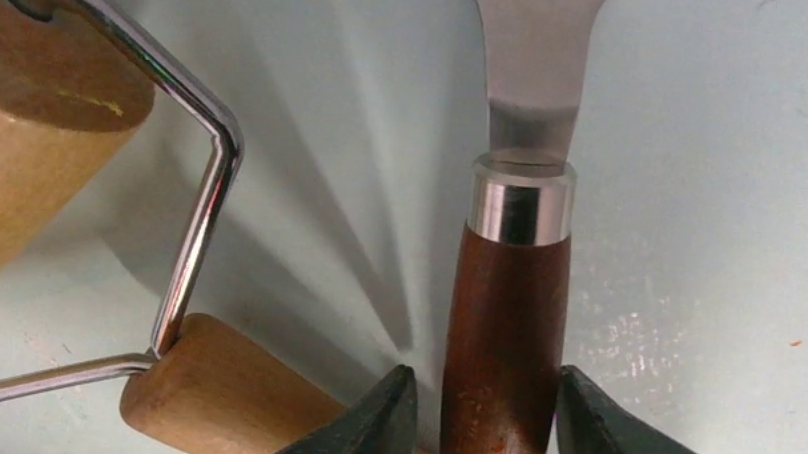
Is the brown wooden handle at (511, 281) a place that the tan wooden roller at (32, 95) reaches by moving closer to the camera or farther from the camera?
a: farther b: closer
a: farther

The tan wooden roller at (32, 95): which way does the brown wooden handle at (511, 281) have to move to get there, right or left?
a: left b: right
a: left

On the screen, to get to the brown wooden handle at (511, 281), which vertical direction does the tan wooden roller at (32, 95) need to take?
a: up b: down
b: down

